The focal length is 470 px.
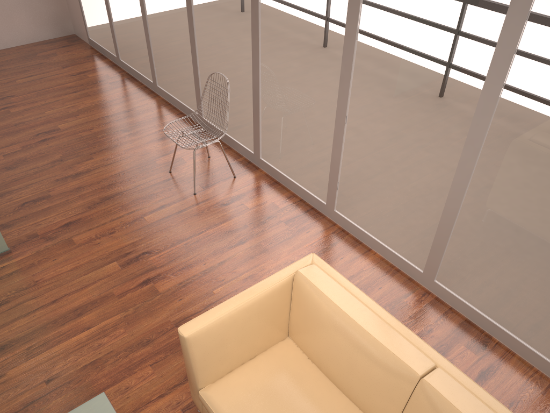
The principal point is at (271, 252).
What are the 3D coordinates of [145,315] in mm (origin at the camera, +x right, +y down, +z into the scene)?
(-872, 433, 3272)

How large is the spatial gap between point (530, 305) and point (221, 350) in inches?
73.1

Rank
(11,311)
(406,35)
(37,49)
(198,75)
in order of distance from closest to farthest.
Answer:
(406,35)
(11,311)
(198,75)
(37,49)

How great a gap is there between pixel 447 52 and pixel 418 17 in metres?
0.26

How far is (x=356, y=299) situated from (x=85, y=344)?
1840 millimetres

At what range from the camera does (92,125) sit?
17.1 ft

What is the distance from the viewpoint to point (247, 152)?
4.67 metres

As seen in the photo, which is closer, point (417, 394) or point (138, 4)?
point (417, 394)

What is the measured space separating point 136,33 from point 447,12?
4170mm

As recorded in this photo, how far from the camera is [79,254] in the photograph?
3.72 meters

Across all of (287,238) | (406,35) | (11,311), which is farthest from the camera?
(287,238)

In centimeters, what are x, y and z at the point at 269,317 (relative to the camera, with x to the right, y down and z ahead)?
(-1, 34, 249)

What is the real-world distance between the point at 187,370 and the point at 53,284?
1.63 meters

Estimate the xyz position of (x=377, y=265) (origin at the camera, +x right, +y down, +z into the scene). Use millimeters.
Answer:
(819, 98, 3654)

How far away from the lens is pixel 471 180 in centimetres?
278

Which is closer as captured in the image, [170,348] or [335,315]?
[335,315]

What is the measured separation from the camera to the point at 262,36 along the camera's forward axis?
3.75 meters

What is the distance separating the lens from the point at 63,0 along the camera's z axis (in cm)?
697

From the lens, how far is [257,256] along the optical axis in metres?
3.72

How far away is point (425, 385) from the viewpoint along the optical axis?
6.46ft

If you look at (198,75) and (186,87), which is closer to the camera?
(198,75)

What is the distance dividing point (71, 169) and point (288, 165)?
2.11m

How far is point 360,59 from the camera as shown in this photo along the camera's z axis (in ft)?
10.0
